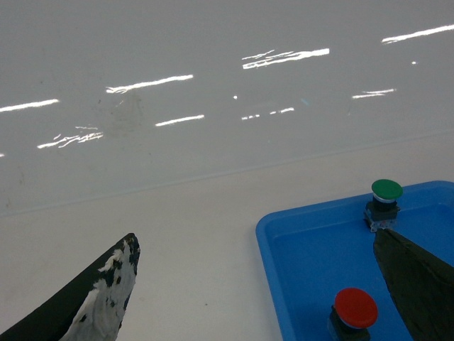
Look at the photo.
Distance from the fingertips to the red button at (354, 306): 22.4 cm.
